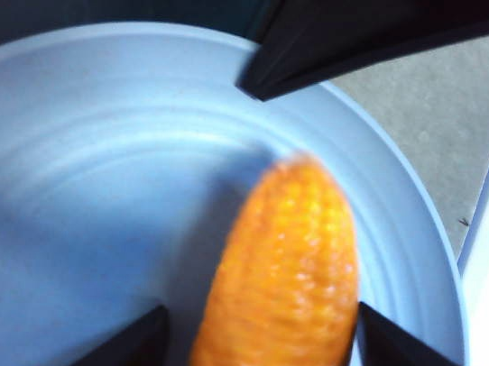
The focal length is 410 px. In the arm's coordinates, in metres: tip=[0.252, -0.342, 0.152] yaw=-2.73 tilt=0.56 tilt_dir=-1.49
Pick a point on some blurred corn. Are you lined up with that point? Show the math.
Blurred corn: at (279, 298)
Going straight down, the gripper lands at: (266, 315)
Gap right in the picture ≈ 0.000 m
Gap up in the picture ≈ 0.005 m
Picture right, in the arm's axes = (cos(yaw), sin(yaw)) = (cos(-2.73), sin(-2.73)) = (-0.916, -0.400)
Picture up, in the arm's axes = (-sin(yaw), cos(yaw)) = (0.400, -0.916)
Move = gap right × picture right + gap up × picture up = 0.000 × (-0.916, -0.400) + 0.005 × (0.400, -0.916) = (0.002, -0.005) m
New position = tip + move = (0.252, -0.342) + (0.002, -0.005) = (0.254, -0.347) m
Distance to move = √(0.002² + (-0.005)²) = 0.005 m
Lined up (within 0.02 m)? 0.005 < 0.02, so yes
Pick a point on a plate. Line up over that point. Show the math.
Plate: at (77, 180)
Going straight down, the gripper lands at: (266, 315)
Gap right in the picture ≈ -0.057 m
Gap up in the picture ≈ 0.041 m
Picture right, in the arm's axes = (cos(yaw), sin(yaw)) = (cos(-2.73), sin(-2.73)) = (-0.916, -0.400)
Picture up, in the arm's axes = (-sin(yaw), cos(yaw)) = (0.400, -0.916)
Move = gap right × picture right + gap up × picture up = -0.057 × (-0.916, -0.400) + 0.041 × (0.400, -0.916) = (0.069, -0.015) m
New position = tip + move = (0.252, -0.342) + (0.069, -0.015) = (0.321, -0.357) m
Distance to move = √(0.069² + (-0.015)²) = 0.071 m
Lined up to begin with (within 0.02 m)? 0.071 ≥ 0.02, so no
